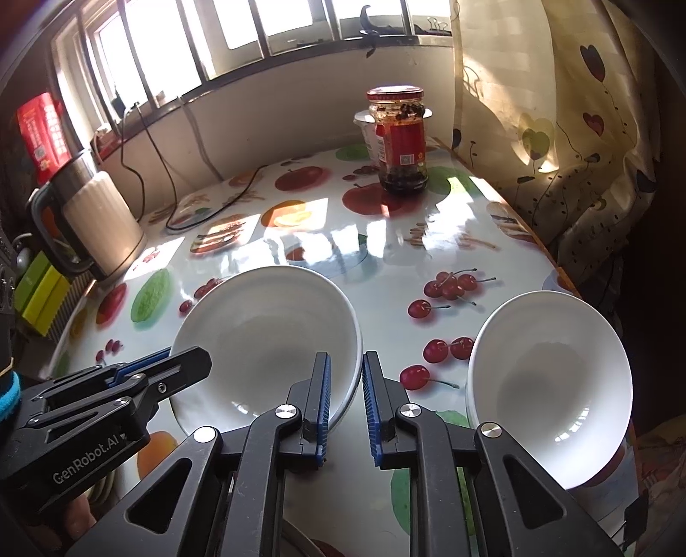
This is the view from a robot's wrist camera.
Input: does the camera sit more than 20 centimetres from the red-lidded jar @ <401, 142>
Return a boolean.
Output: True
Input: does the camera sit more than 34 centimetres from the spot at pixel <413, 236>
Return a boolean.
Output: False
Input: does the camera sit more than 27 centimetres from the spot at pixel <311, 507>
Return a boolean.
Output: False
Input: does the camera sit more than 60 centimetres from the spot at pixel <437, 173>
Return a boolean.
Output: False
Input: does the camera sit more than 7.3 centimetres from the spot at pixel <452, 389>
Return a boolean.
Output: True
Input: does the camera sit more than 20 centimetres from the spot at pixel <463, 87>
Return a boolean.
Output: True
